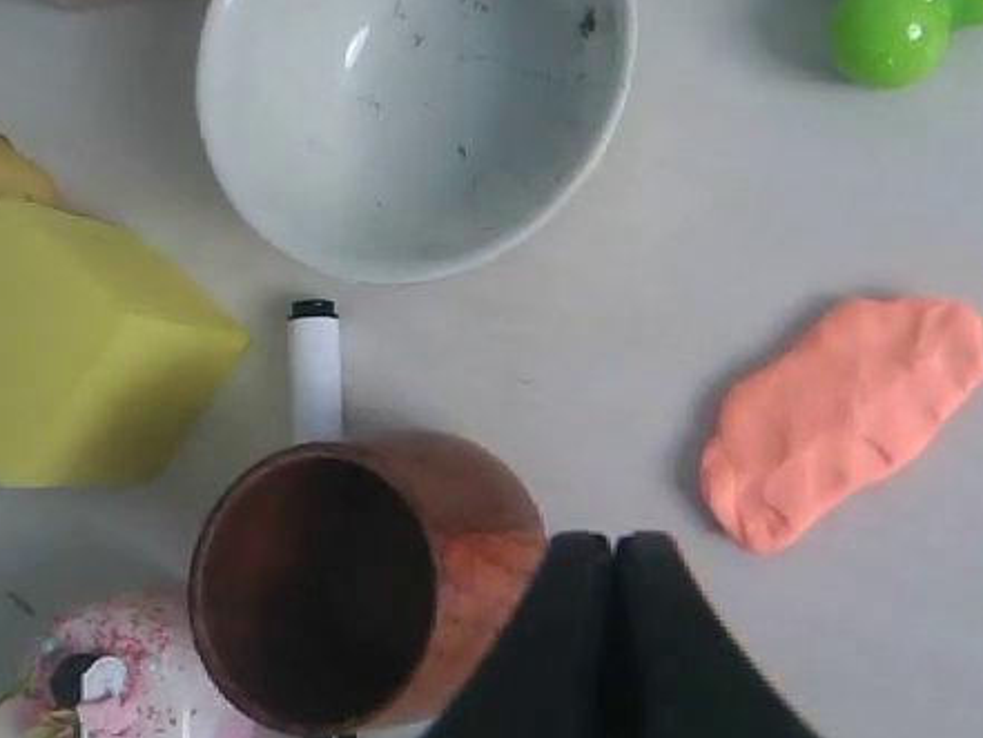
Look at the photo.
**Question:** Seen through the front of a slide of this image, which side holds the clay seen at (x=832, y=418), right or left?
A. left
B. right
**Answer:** B

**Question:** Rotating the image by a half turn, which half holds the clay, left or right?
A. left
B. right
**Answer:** A

